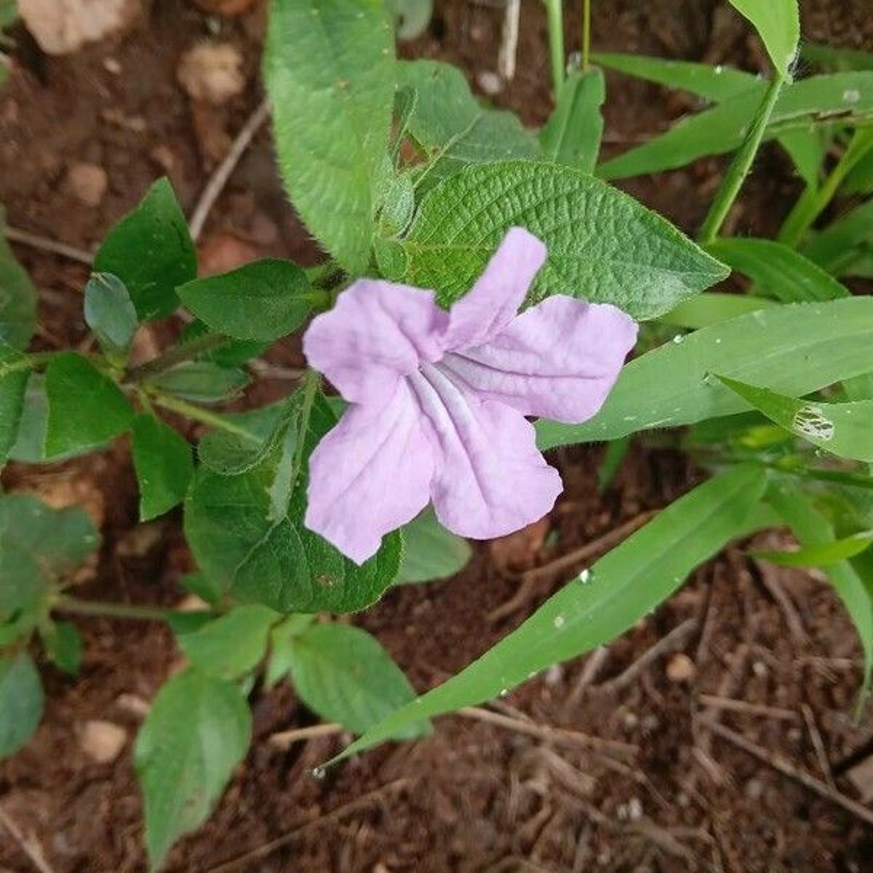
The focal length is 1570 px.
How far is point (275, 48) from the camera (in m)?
0.149
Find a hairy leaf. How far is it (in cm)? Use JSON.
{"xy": [566, 232], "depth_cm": 16.7}
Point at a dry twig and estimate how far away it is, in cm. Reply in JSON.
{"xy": [310, 827], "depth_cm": 26.6}
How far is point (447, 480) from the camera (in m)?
0.180
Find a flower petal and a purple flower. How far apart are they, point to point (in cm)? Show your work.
Flower petal: pixel (550, 360), depth ≈ 17.2 cm
Purple flower: pixel (453, 399), depth ≈ 17.9 cm
Difference across the image ≈ 1.1 cm
Depth difference = 17.9 − 17.2 = 0.7 cm
Straight-line distance = √(difference across the image² + depth difference²) = √(1.1² + 0.7²) = 1.3 cm
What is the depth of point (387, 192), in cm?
16.9
